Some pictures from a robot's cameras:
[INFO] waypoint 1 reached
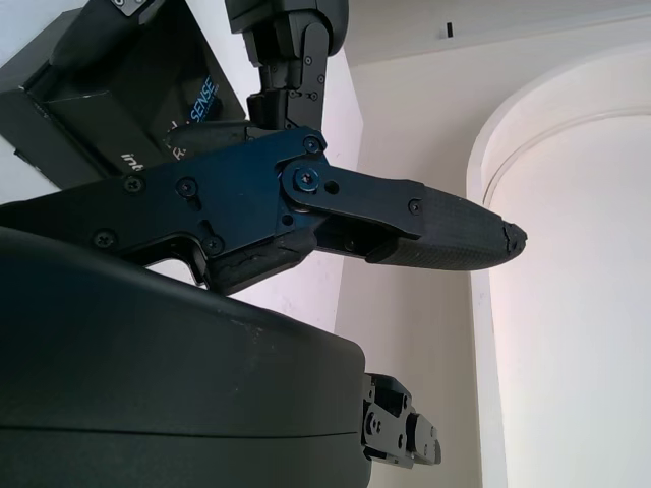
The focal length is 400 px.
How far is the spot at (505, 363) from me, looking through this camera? Roughly 22.8 in from the viewpoint.
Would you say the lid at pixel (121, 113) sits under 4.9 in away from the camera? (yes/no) no
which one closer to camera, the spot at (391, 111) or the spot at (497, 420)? Looks like the spot at (497, 420).
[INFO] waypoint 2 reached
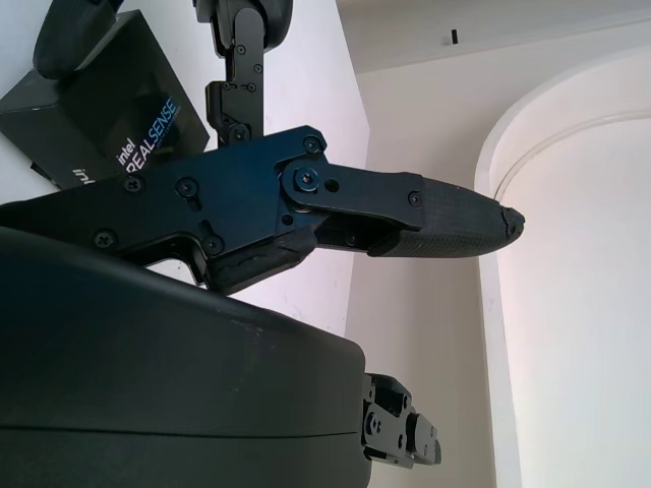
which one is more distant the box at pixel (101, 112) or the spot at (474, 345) My answer is the spot at (474, 345).
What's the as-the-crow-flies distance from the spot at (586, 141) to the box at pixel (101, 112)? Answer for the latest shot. Approximately 31.9 in.
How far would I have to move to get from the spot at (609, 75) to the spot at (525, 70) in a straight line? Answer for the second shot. That's roughly 8.7 in.
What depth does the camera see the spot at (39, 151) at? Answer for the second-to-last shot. Looks like 8.3 in.
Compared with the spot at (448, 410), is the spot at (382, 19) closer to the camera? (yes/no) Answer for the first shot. no
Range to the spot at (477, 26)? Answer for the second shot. The depth is 40.7 in.
